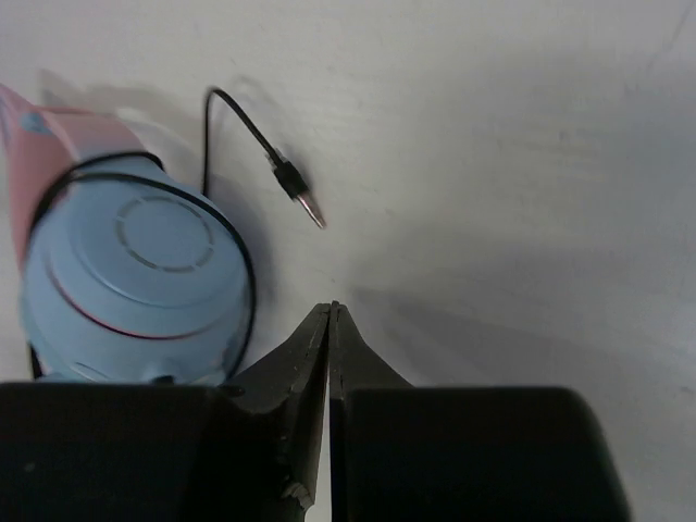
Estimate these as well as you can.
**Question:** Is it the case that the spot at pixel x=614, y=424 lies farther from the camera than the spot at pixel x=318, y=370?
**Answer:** Yep.

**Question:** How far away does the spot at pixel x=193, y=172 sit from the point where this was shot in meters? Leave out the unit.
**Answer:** 0.205

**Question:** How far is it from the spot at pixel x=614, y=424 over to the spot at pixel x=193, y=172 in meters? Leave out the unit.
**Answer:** 0.197

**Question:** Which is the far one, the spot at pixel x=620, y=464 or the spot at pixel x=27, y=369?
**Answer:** spot at pixel x=27, y=369

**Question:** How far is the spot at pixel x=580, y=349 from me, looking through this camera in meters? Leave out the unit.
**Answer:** 0.126

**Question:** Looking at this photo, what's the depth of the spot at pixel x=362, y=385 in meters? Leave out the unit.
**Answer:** 0.078

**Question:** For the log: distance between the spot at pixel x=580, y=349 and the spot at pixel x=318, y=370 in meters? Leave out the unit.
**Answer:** 0.085

